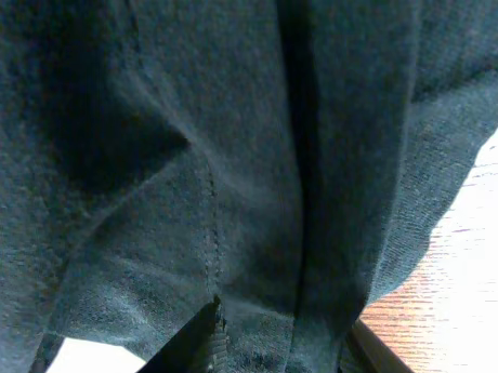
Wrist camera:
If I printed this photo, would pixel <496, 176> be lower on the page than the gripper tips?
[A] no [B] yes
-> [A]
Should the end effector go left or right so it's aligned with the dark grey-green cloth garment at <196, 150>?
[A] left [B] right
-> [A]
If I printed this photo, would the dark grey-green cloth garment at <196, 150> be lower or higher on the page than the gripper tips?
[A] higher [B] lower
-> [A]
